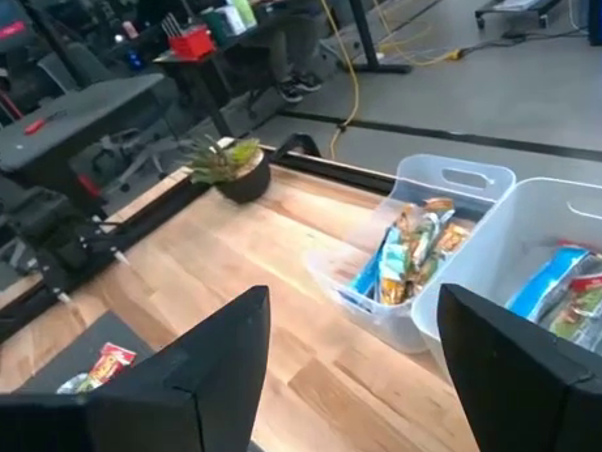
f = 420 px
depth of the surface at (414,166) (m) = 0.48
which farther the surface at (396,94) vs the surface at (509,82) = surface at (396,94)
distance camera to the surface at (272,250) (m) = 0.59
depth reading for the surface at (327,107) (m) = 3.23
straight-line distance the surface at (396,94) to the surface at (509,82) (m) = 0.75
range to the surface at (589,191) (m) = 0.35
